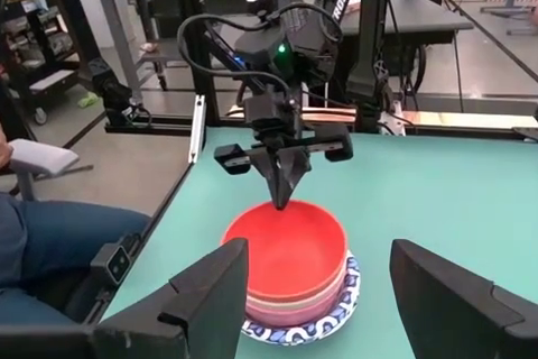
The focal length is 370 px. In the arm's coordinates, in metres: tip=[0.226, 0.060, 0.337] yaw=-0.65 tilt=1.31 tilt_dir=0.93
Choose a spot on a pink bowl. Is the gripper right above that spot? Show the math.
Pink bowl: pixel (278, 319)
Where the gripper would land: below the image
Offset right in the image ≈ -0.035 m
Offset up in the image ≈ 0.170 m
Image right, in the arm's axes = (cos(yaw), sin(yaw)) = (cos(-0.65), sin(-0.65)) = (0.796, -0.605)
Image up, in the arm's axes = (-sin(yaw), cos(yaw)) = (0.605, 0.796)
Move = offset right × image right + offset up × image up = -0.035 × (0.796, -0.605) + 0.170 × (0.605, 0.796) = (0.075, 0.156) m
New position = tip + move = (0.226, 0.060) + (0.075, 0.156) = (0.301, 0.216) m
Length of the move = √(0.075² + 0.156²) = 0.173 m
Lined up (within 0.02 m)? 0.173 ≥ 0.02, so no
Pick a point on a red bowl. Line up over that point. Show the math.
Red bowl: pixel (296, 237)
Where the gripper would land: below the image
Offset right in the image ≈ -0.012 m
Offset up in the image ≈ 0.270 m
Image right, in the arm's axes = (cos(yaw), sin(yaw)) = (cos(-0.65), sin(-0.65)) = (0.796, -0.605)
Image up, in the arm's axes = (-sin(yaw), cos(yaw)) = (0.605, 0.796)
Move = offset right × image right + offset up × image up = -0.012 × (0.796, -0.605) + 0.270 × (0.605, 0.796) = (0.154, 0.222) m
New position = tip + move = (0.226, 0.060) + (0.154, 0.222) = (0.380, 0.282) m
Length of the move = √(0.154² + 0.222²) = 0.270 m
Lined up before moving (within 0.02 m)? 0.270 ≥ 0.02, so no
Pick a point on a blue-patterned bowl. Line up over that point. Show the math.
Blue-patterned bowl: pixel (308, 332)
Where the gripper would land: below the image
Offset right in the image ≈ -0.002 m
Offset up in the image ≈ 0.159 m
Image right, in the arm's axes = (cos(yaw), sin(yaw)) = (cos(-0.65), sin(-0.65)) = (0.796, -0.605)
Image up, in the arm's axes = (-sin(yaw), cos(yaw)) = (0.605, 0.796)
Move = offset right × image right + offset up × image up = -0.002 × (0.796, -0.605) + 0.159 × (0.605, 0.796) = (0.095, 0.128) m
New position = tip + move = (0.226, 0.060) + (0.095, 0.128) = (0.321, 0.188) m
Length of the move = √(0.095² + 0.128²) = 0.159 m
Lined up before moving (within 0.02 m)? 0.159 ≥ 0.02, so no
